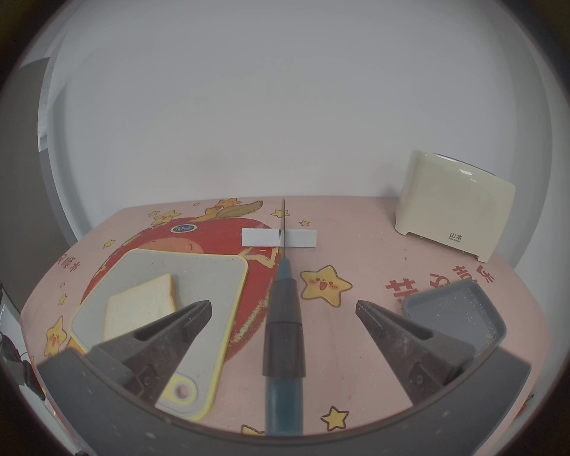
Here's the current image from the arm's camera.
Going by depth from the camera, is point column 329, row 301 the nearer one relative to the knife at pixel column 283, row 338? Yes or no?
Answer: no
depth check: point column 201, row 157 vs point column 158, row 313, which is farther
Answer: point column 201, row 157
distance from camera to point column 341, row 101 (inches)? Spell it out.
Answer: twelve inches
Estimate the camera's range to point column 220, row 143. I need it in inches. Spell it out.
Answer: fourteen inches
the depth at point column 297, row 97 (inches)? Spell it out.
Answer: twelve inches
